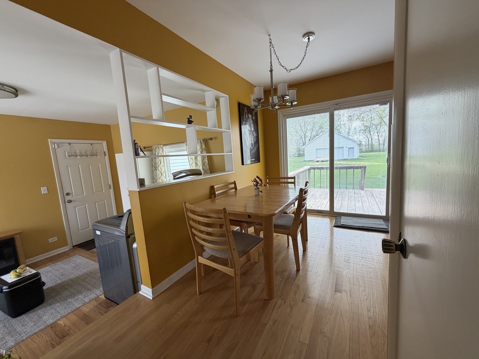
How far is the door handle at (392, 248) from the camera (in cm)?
63.2
